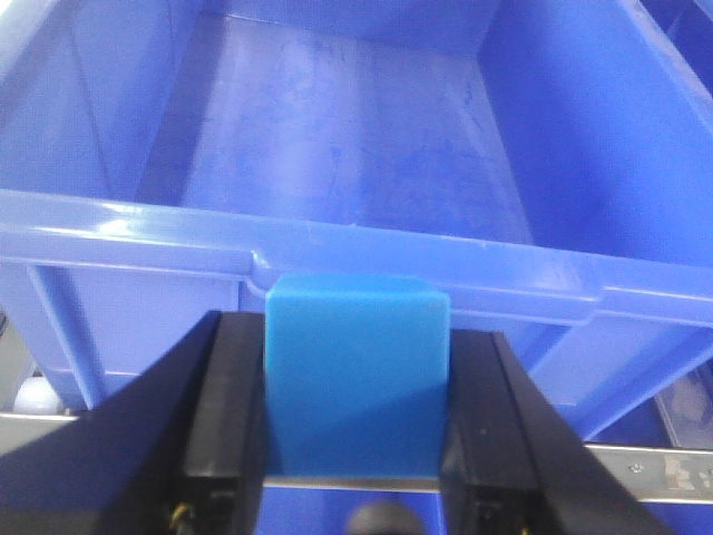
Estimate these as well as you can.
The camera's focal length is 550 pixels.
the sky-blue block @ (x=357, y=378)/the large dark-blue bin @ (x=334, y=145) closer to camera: The sky-blue block.
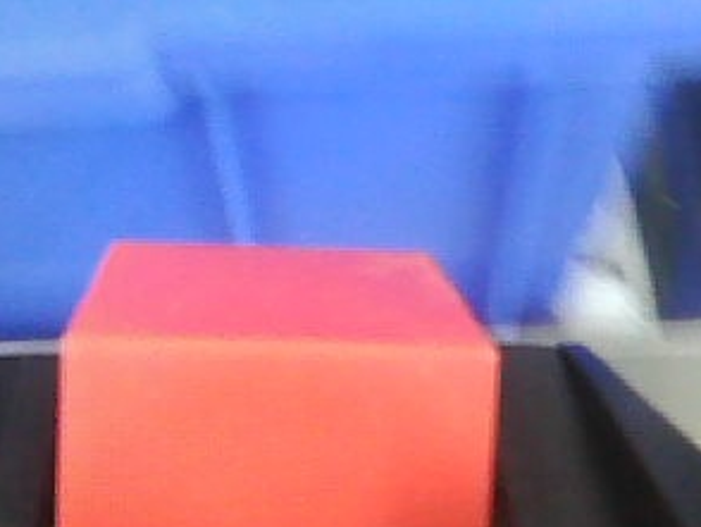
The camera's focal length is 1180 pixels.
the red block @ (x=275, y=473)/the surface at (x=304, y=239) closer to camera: The red block @ (x=275, y=473).
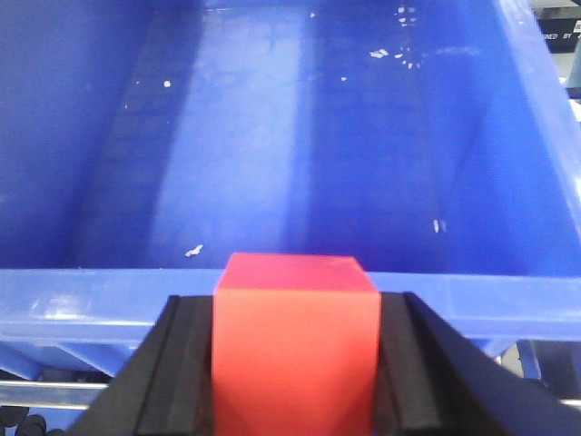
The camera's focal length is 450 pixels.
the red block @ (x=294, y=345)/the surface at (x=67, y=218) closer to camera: The red block @ (x=294, y=345).
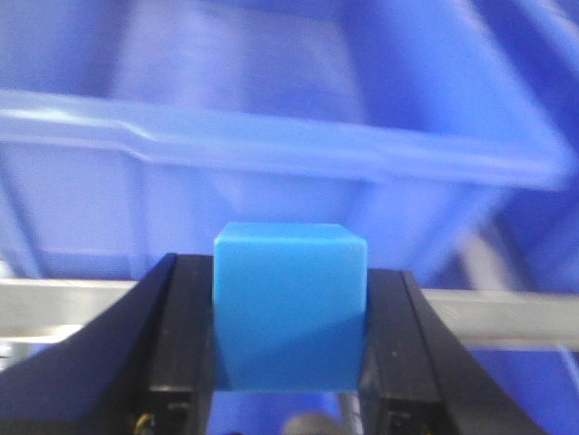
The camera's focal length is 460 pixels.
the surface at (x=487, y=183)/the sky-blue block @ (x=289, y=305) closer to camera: The sky-blue block @ (x=289, y=305).
